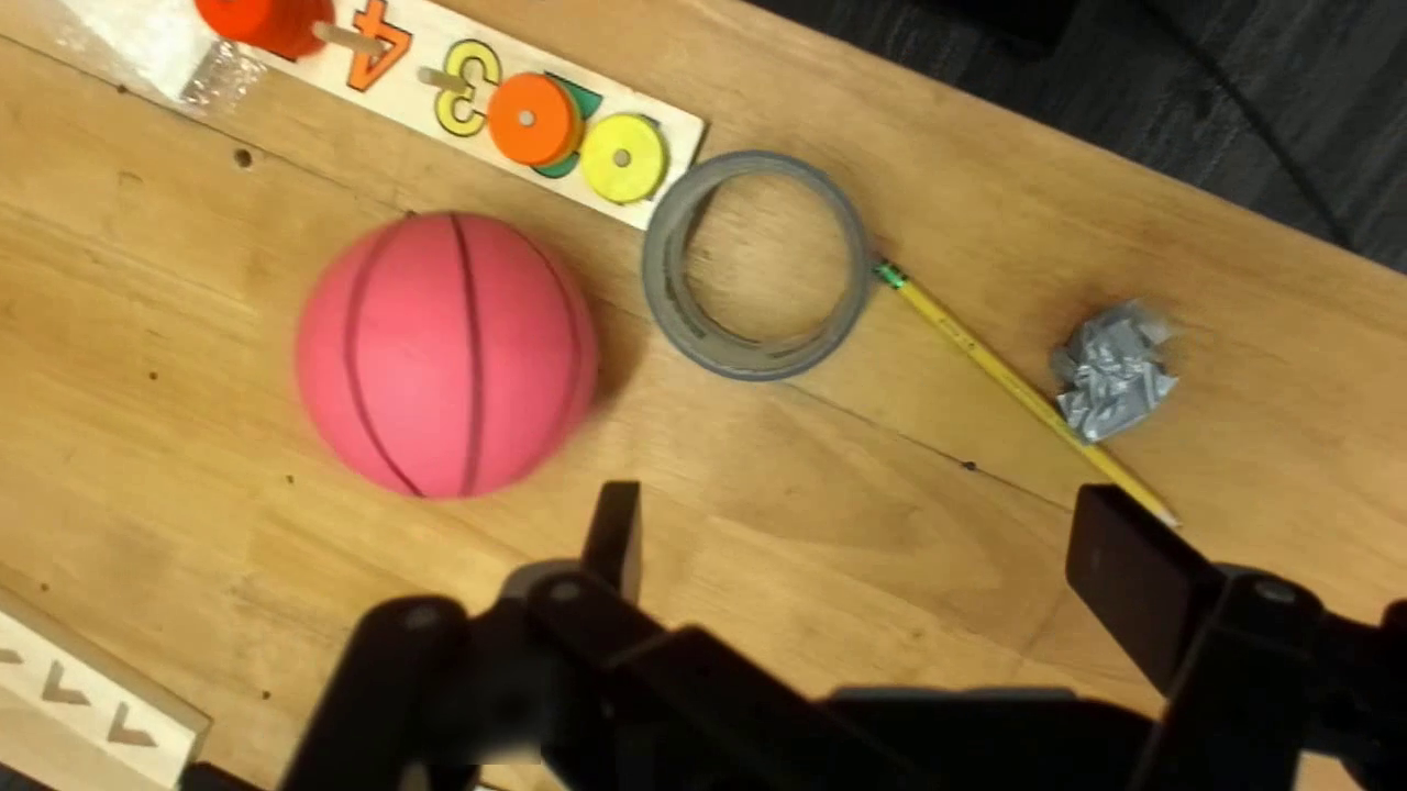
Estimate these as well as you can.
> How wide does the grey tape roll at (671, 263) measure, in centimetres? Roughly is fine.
9 centimetres
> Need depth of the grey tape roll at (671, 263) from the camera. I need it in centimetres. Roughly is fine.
I'd say 34 centimetres.
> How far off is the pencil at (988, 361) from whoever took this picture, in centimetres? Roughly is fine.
Close to 35 centimetres.
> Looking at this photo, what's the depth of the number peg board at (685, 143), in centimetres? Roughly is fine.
Depth: 34 centimetres.
